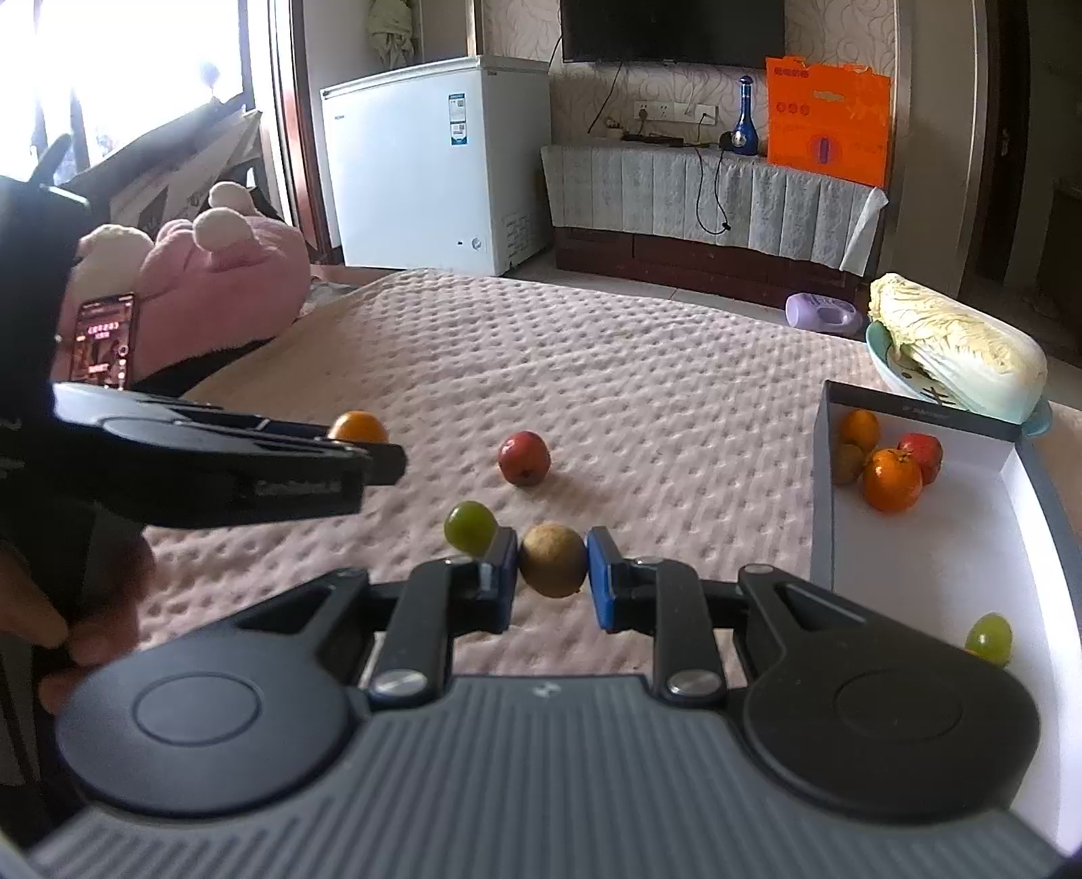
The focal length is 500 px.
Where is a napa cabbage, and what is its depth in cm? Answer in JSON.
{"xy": [961, 345], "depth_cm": 31.2}
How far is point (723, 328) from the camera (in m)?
0.467
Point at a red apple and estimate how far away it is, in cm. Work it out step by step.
Position in the image: (525, 457)
Endpoints: (512, 435), (536, 484)
Size in the image = √((536 - 512)² + (484 - 435)²) = 55 px
Real size ≈ 3.3 cm
Depth = focal length × real size / size in the image = 500 × 3.3 / 55 = 30.0 cm
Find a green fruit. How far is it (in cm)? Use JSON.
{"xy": [468, 526], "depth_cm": 25.0}
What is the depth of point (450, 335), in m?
0.471
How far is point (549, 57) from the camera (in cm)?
184.1
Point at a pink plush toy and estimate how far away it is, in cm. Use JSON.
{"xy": [217, 284], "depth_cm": 39.8}
